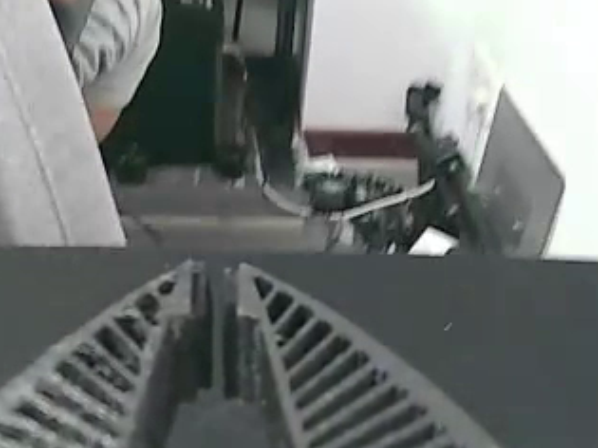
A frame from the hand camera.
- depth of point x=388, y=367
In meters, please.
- about 0.11m
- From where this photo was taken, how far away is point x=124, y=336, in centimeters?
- about 11cm
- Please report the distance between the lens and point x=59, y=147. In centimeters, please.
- about 58cm
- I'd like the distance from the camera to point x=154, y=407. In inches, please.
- about 4in
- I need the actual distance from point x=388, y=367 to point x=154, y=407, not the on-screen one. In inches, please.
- about 1in
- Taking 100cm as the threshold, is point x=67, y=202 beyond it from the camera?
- no
